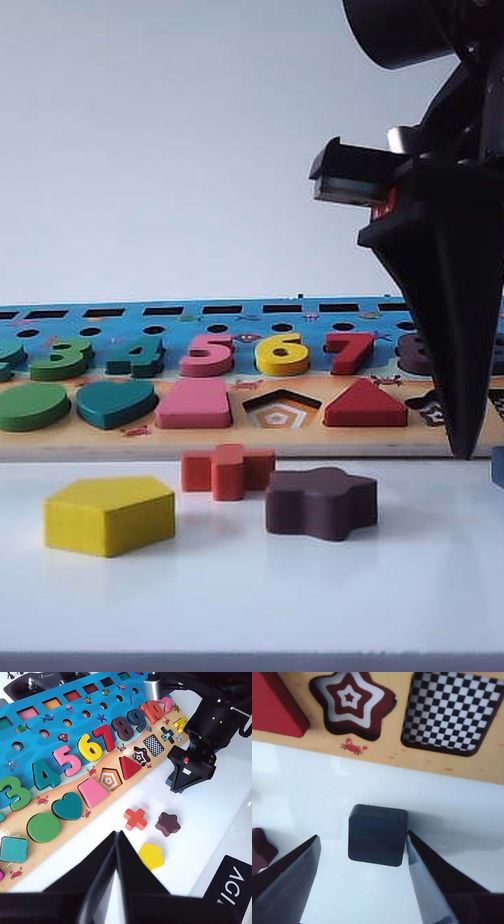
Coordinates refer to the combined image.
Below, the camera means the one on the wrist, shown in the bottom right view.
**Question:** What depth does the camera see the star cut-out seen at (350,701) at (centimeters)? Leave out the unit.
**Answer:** 10.3

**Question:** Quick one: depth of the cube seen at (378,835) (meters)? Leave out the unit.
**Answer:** 0.132

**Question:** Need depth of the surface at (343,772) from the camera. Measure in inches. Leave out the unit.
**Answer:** 5.2

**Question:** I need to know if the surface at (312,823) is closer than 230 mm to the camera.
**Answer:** Yes.

